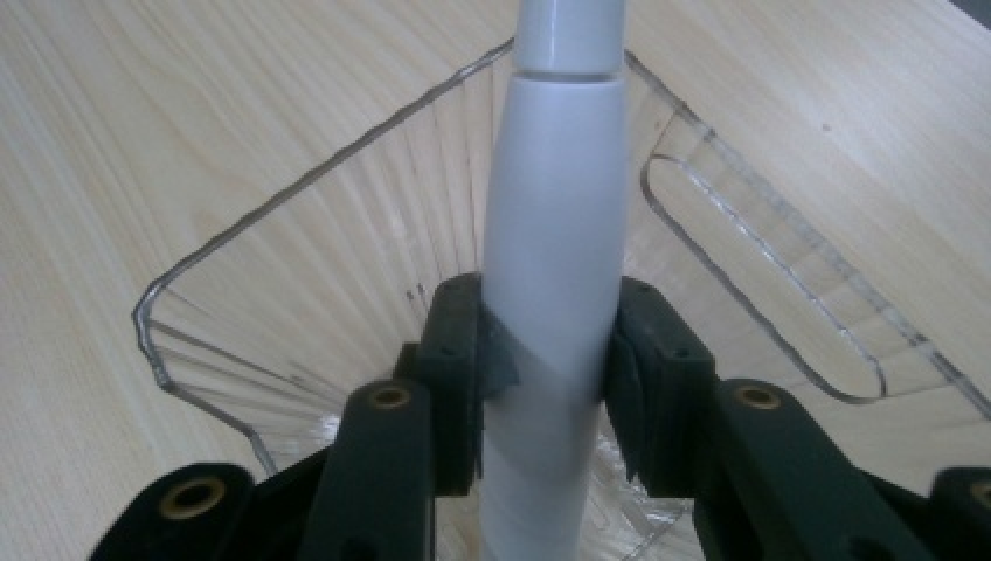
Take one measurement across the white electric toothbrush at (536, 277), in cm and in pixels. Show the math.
True span: about 2.3 cm
Opposite edges: (485, 274), (618, 284)
Apparent span = sqrt((618 - 485)^2 + (284 - 274)^2) = 133 px
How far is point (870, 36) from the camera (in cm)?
24.3
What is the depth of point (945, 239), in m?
0.21
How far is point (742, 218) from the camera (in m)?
0.21
